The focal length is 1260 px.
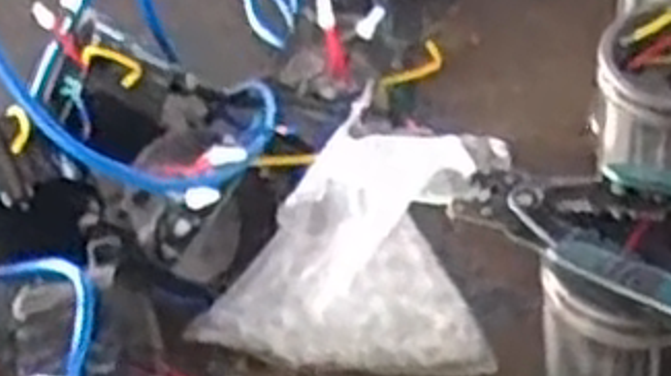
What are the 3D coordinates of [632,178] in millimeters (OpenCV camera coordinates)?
(131, -4, 548)

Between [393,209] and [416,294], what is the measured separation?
6.3 centimetres

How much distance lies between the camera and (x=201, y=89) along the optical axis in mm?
887

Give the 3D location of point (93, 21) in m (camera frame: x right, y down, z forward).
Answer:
(-0.159, -0.110, 0.856)

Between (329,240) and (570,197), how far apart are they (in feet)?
0.707

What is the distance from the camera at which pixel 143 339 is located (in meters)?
0.732

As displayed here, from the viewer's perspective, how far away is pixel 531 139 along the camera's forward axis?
85.9 centimetres

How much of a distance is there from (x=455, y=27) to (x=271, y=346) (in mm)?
320

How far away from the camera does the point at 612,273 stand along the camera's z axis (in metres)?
0.509

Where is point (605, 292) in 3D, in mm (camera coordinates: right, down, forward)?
(111, 43, 508)

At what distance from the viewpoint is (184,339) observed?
74.7 cm

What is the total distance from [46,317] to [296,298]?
144 mm

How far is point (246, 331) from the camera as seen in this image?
29.43 inches

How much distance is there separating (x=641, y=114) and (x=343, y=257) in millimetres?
190

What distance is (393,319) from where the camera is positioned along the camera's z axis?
0.732m

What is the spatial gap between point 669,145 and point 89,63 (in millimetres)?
392

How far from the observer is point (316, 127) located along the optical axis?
2.824 ft

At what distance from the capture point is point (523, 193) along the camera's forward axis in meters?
0.561
